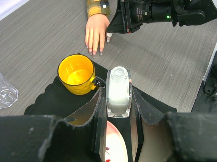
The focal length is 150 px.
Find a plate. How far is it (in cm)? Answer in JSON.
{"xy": [114, 148], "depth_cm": 36.1}
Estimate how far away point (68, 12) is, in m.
0.560
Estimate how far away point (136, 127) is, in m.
0.085
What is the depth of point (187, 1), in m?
0.319
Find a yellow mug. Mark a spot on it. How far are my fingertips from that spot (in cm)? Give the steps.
Where the fingertips would meet: at (118, 91), depth ≈ 14.9 cm
Yellow mug: at (78, 74), depth ≈ 44.2 cm
Ahead = object depth - fingertip depth = 44.2 - 14.9 = 29.3 cm
Right of the fingertips ≈ -12.7 cm
Down from the fingertips ≈ -1.4 cm
Distance = √(ahead² + right² + down²) = √(29.3² + (-12.7)² + (-1.4)²) = 32.0 cm
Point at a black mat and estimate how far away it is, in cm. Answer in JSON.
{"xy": [45, 98], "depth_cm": 40.6}
